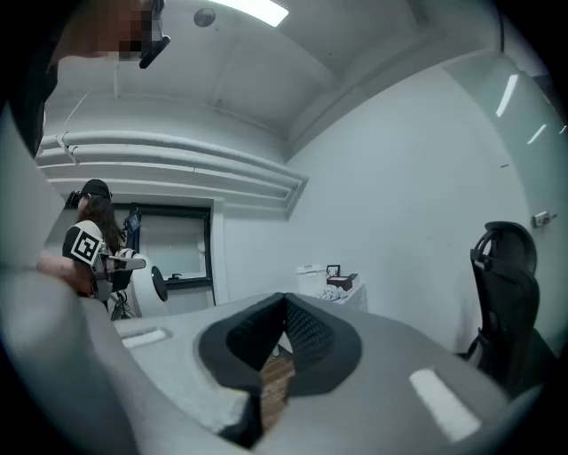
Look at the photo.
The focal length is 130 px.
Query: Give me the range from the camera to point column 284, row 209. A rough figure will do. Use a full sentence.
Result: The estimated depth of point column 284, row 209 from the camera is 209 centimeters.
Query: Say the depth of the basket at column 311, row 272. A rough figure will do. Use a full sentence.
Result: The basket at column 311, row 272 lies at roughly 105 centimeters from the camera.
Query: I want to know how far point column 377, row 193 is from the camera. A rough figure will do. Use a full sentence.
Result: The range from the camera to point column 377, row 193 is 104 centimeters.
